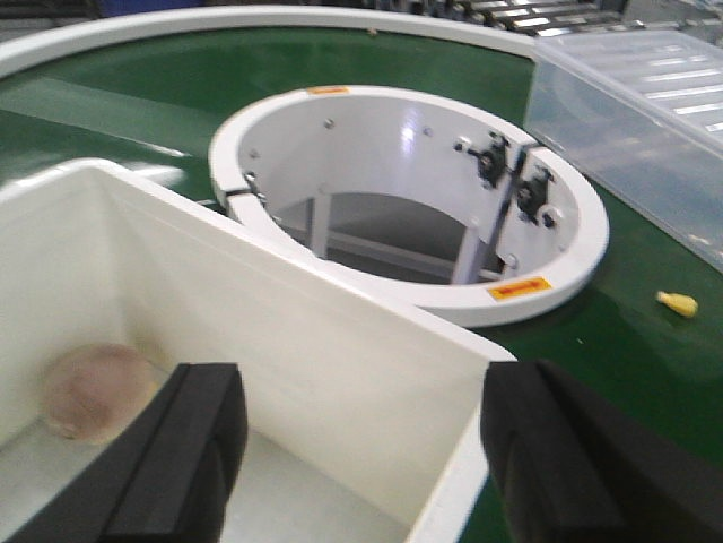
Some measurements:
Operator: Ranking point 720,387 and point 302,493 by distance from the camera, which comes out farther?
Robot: Point 720,387.
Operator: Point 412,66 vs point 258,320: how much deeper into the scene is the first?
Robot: Approx. 99.9 cm.
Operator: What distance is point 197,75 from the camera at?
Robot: Approx. 124.7 cm.
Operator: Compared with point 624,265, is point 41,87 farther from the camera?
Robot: Yes.
